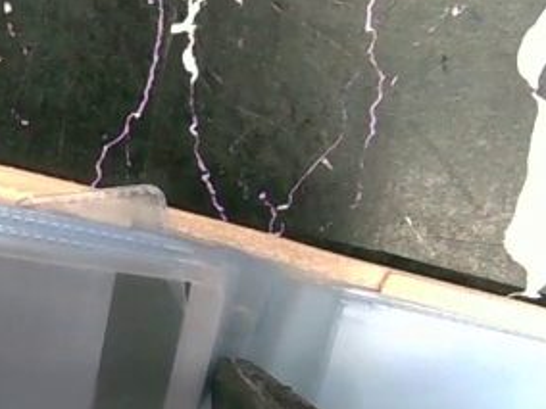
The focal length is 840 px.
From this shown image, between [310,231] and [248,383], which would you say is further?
[310,231]

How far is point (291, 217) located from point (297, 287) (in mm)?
12

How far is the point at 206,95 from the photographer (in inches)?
5.54

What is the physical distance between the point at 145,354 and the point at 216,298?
0.016 meters

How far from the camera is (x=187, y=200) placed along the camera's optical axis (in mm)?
145

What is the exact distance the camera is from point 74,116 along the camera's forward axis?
0.140 meters

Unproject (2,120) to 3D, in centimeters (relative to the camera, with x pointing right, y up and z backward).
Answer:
(-4.6, 1.5, -14.0)

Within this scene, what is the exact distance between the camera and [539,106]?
144mm

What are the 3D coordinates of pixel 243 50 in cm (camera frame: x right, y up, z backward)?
(-0.5, 2.5, -13.9)

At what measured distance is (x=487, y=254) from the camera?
5.90 inches

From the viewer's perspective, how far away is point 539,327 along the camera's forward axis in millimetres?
152

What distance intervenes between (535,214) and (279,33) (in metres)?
0.051

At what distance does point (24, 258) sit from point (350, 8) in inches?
2.57

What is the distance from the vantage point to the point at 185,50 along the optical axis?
0.455 ft

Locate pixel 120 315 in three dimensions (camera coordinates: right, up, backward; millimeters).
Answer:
(-26, -19, -140)

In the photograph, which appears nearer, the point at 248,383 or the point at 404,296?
the point at 248,383

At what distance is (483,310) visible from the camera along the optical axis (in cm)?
15.0

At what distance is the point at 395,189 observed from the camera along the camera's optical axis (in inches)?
5.76

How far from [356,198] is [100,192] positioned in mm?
43

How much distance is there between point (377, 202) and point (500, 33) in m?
0.031
